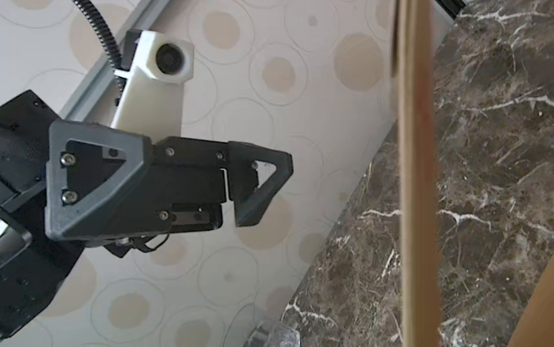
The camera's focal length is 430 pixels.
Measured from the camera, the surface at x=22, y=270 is 399 millimeters away.
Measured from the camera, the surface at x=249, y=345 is 716 millimeters away.
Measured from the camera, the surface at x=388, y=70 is 855 millimeters away.
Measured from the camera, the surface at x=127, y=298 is 824 millimeters away.
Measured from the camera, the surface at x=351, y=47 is 839 millimeters away.
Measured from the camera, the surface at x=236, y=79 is 809 millimeters away.
